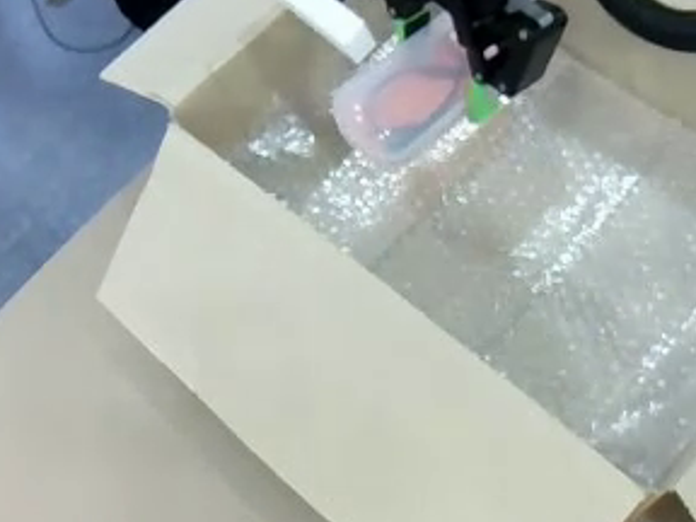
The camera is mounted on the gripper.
camera-nearest of the surface at x=61, y=385 and the surface at x=35, y=199:
the surface at x=61, y=385
farther one between the surface at x=465, y=317 and the surface at x=407, y=465:
the surface at x=465, y=317
depth at the surface at x=312, y=494:
47.3 centimetres
